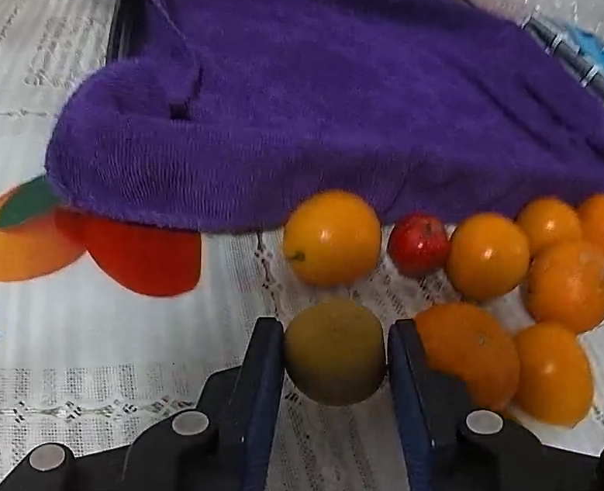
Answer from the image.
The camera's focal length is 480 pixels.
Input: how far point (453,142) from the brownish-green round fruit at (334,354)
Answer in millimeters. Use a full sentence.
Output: Going straight from point (453,142) to the brownish-green round fruit at (334,354) covers 177 mm.
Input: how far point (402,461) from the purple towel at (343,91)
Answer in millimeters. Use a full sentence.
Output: Going straight from point (402,461) to the purple towel at (343,91) covers 185 mm.
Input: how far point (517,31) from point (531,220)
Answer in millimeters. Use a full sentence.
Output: Going straight from point (517,31) to point (531,220) covers 246 mm.
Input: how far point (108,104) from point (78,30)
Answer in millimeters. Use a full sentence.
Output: Going straight from point (108,104) to point (78,30) covers 125 mm.
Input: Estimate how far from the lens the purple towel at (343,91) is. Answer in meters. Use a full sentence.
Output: From the viewpoint of this photo, the purple towel at (343,91) is 0.243 m away.
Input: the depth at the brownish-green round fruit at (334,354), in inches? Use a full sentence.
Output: Seen from the camera, the brownish-green round fruit at (334,354) lies at a depth of 4.3 in.
